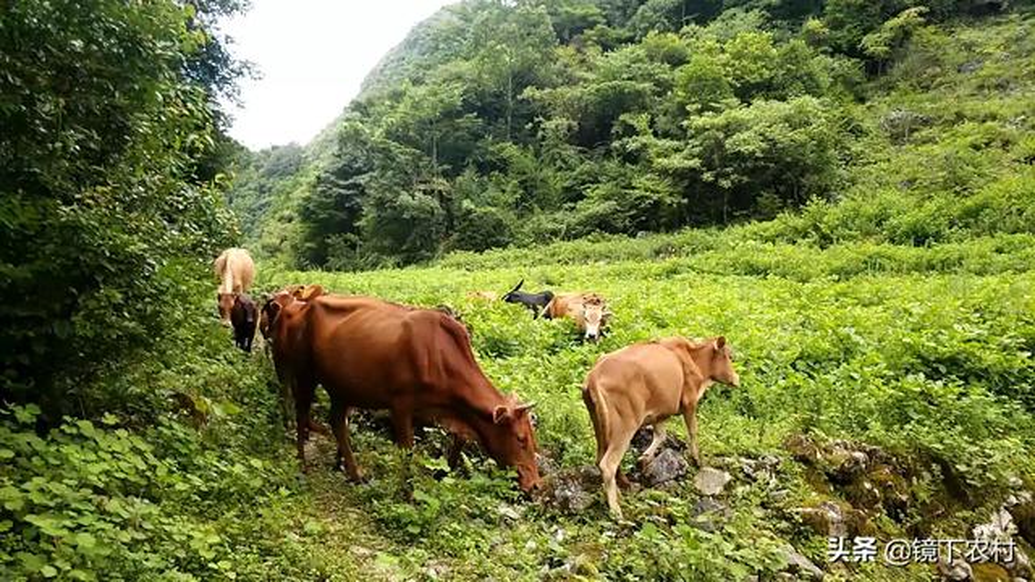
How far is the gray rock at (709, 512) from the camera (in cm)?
626.2
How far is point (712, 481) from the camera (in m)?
6.809
